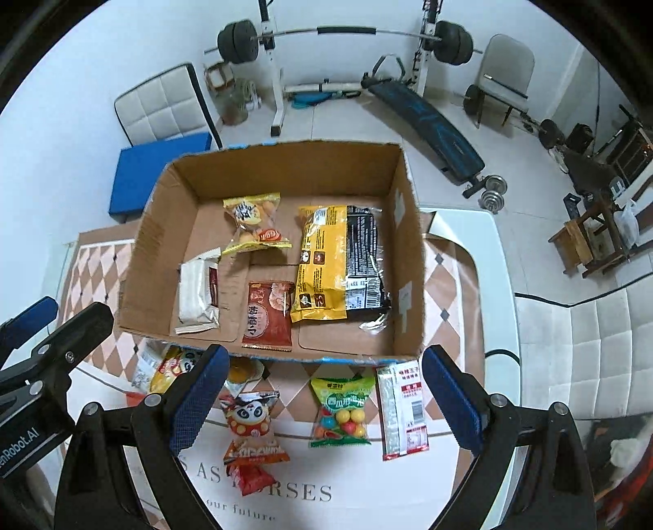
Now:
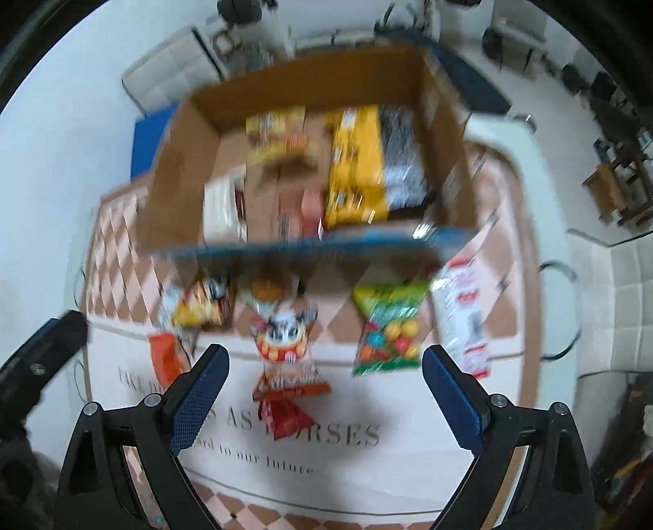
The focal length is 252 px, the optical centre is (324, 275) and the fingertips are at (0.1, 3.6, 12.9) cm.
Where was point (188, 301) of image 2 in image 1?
[164, 373]
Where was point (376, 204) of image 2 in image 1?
[337, 305]
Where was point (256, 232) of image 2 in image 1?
[226, 319]
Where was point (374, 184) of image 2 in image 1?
[336, 287]
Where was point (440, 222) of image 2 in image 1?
[390, 334]
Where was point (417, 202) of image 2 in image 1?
[375, 304]
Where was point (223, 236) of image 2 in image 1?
[196, 317]
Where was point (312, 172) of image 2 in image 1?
[281, 261]
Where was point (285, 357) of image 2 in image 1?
[251, 433]
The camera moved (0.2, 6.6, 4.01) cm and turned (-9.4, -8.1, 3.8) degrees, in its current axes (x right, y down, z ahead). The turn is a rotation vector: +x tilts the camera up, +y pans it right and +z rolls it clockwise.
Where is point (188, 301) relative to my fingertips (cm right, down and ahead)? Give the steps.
In image 1: (164, 373)
Lens distortion: too large to triangulate
Estimated depth ≈ 30.6 cm
Right of the camera ≈ -18.5 cm
Down from the camera ≈ 3.6 cm
Offset = (right, down, depth) - fingertips = (-18.5, 3.6, 30.6) - (0.1, 3.6, 12.9) = (-18.6, 0.0, 17.7) cm
Between the fingers? no
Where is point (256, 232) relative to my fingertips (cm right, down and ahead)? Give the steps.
In image 1: (226, 319)
Lens distortion: too large to triangulate
Estimated depth ≈ 32.3 cm
Right of the camera ≈ -9.0 cm
Down from the camera ≈ -5.6 cm
Offset = (right, down, depth) - fingertips = (-9.0, -5.6, 32.3) - (0.1, 3.6, 12.9) = (-9.1, -9.2, 19.4) cm
Between the fingers? no
